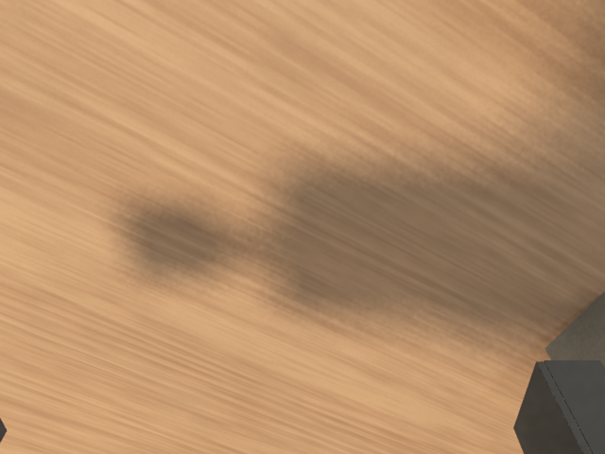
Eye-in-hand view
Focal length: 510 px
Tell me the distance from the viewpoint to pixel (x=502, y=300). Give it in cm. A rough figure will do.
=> 17
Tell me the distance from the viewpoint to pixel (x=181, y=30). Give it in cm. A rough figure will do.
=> 12
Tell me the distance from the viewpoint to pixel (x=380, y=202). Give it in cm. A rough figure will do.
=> 15
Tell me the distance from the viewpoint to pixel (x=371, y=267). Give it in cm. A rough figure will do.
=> 16
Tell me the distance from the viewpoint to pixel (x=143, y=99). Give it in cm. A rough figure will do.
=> 13
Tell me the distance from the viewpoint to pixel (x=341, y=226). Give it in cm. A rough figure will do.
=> 15
